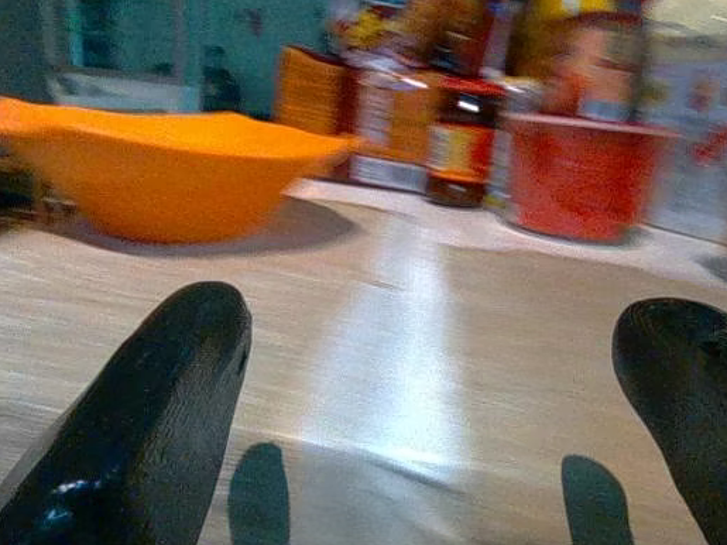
Find the depth of the spot at pixel <350, 338>. Don't use digits.
=> Twenty centimetres.
Any idea how far the spot at pixel <294, 537> is from the spot at pixel <64, 154>? Don't use digits.
=> Eighteen centimetres.
Is the spot at pixel <435, 294> located more distant from the camera compared to the spot at pixel <174, 418>? Yes or no?
=> Yes.
